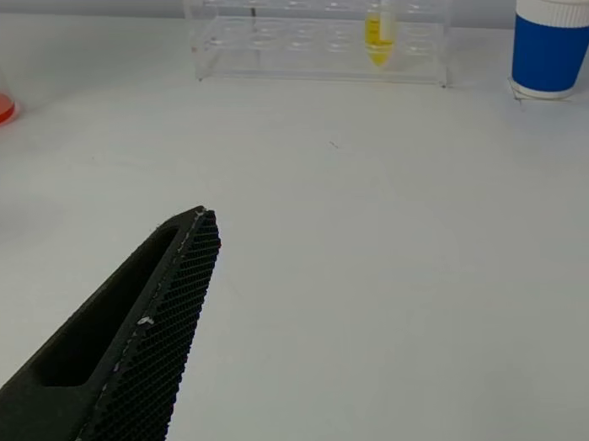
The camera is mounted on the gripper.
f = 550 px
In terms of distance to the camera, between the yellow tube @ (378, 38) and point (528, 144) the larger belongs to the yellow tube @ (378, 38).
